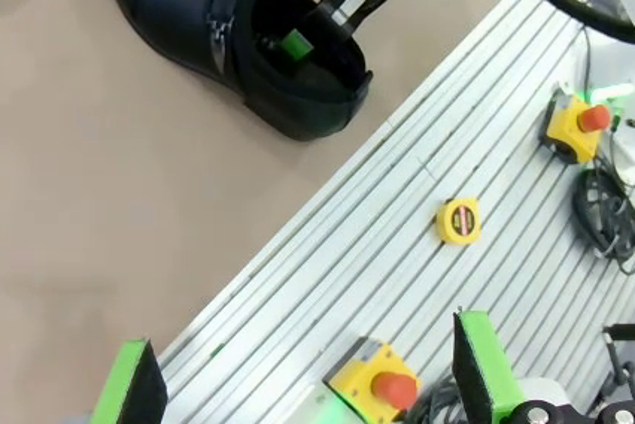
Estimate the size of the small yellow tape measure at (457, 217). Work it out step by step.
Real size ≈ 5.7 cm
Edge pixels: (457, 199), (457, 244)
Size in pixels = 244 − 199 = 45 px
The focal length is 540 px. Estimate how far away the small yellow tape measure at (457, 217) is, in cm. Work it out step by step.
Depth = focal length × real size / size in pixels = 540 × 5.7 / 45 = 68.4 cm
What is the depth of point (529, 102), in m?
0.775
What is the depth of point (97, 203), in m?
0.405
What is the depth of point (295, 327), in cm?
59.7
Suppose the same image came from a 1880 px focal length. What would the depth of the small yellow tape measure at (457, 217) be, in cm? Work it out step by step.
Depth = focal length × real size / size in pixels = 1880 × 5.7 / 45 = 238.1 cm
